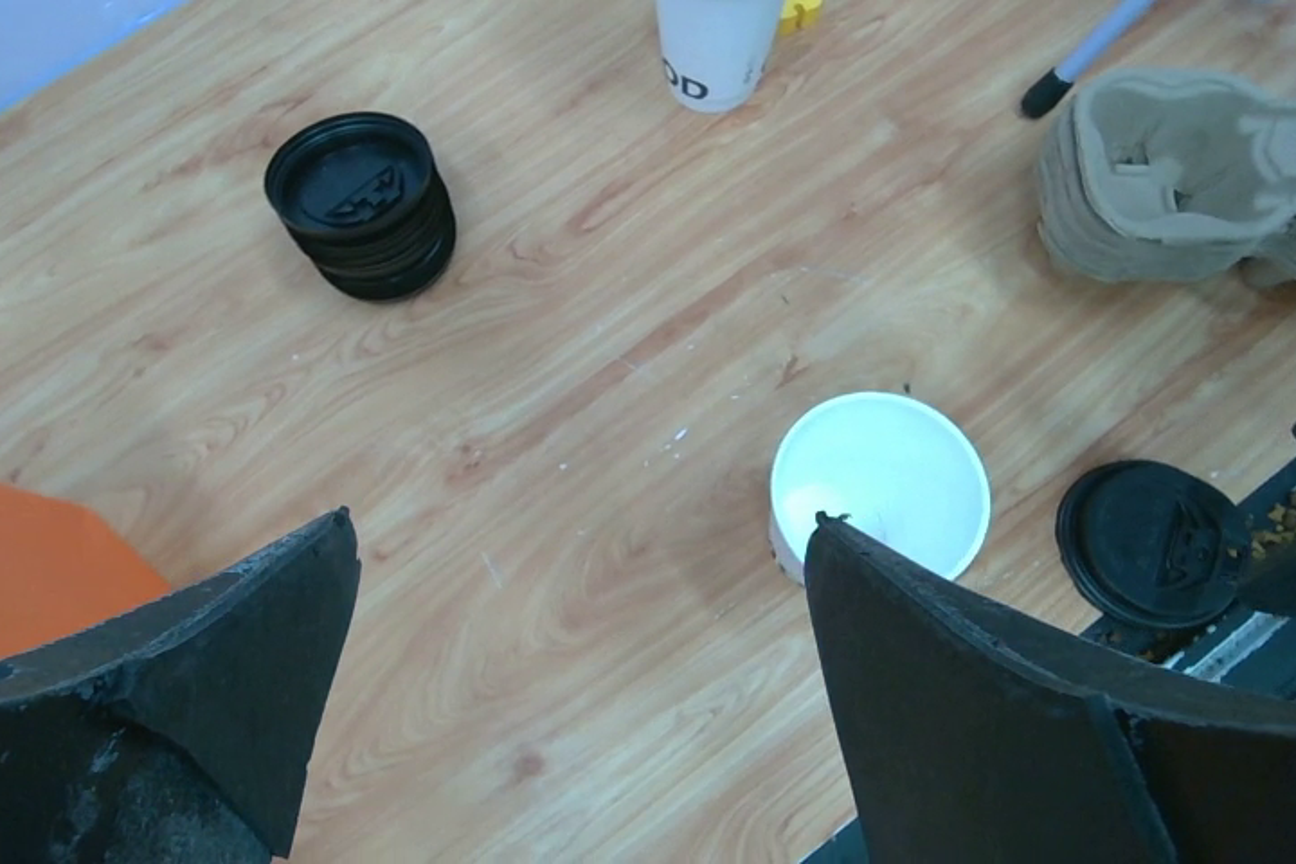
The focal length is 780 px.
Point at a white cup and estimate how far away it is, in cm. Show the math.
Pixel: (729, 71)
Endpoints: (663, 56), (767, 56)
Size in pixels = 767 - 663 = 104 px
Actual size ≈ 6.3 cm
Depth = focal length * actual size / size in pixels = 780 * 6.3 / 104 = 47.2 cm
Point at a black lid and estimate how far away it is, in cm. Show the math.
Pixel: (1154, 539)
Endpoints: (1119, 617), (1180, 471)
Size in pixels = sqrt((1180 - 1119)^2 + (617 - 471)^2) = 158 px
Actual size ≈ 8.5 cm
Depth = focal length * actual size / size in pixels = 780 * 8.5 / 158 = 42.0 cm
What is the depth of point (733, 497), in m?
0.44
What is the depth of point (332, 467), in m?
0.46
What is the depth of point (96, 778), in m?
0.07
